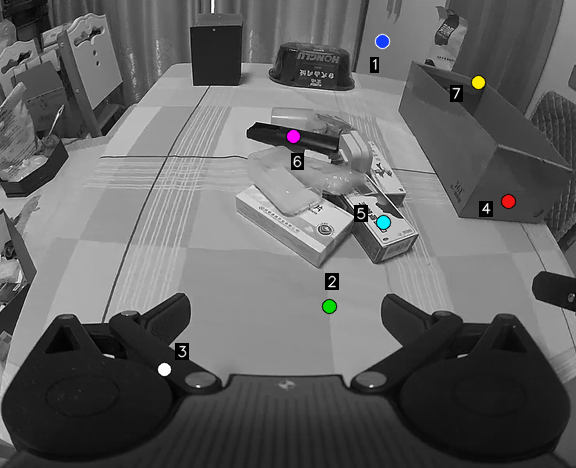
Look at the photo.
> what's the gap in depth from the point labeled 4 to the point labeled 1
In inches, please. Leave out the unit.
27.2
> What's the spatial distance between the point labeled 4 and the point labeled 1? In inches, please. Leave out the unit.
41.9
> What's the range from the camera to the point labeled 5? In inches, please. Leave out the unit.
12.2
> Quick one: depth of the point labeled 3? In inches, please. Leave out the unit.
2.5
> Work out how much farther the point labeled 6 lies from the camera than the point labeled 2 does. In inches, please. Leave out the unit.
6.0
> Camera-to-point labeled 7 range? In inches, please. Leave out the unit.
19.4
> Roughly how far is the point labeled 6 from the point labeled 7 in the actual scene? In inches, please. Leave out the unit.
18.7
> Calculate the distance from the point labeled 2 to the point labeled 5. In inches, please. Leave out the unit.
4.3
